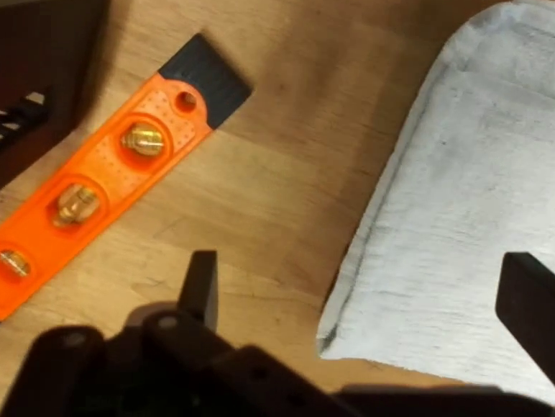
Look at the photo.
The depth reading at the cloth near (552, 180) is 280 mm.
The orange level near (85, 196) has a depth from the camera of 289 mm.
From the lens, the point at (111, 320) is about 334 mm away.
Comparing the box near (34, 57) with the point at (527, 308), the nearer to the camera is the point at (527, 308).
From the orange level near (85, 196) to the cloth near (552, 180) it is 250 mm.
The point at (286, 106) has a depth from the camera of 275 mm.
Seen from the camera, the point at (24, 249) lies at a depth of 298 mm.
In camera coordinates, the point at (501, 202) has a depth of 286 mm.
